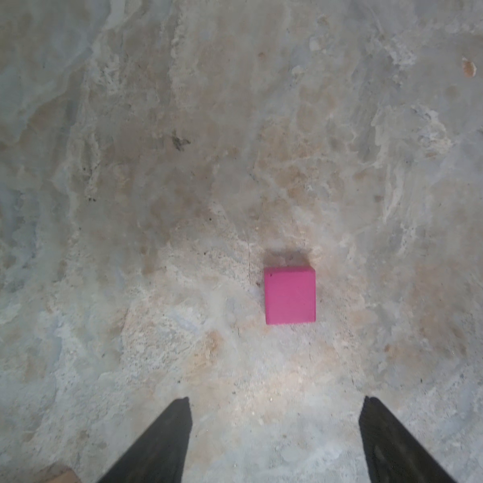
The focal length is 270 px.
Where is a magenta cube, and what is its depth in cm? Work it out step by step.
Location: (290, 296)
Endpoints: (289, 266), (291, 323)
Apparent span = sqrt((291 - 289)**2 + (323 - 266)**2) = 57 px
Actual span ~ 3.2 cm
Depth = focal length * actual span / apparent span = 270 * 3.2 / 57 = 15.2 cm
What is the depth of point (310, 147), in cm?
16.0
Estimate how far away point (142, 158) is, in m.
0.155
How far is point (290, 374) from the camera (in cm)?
18.1
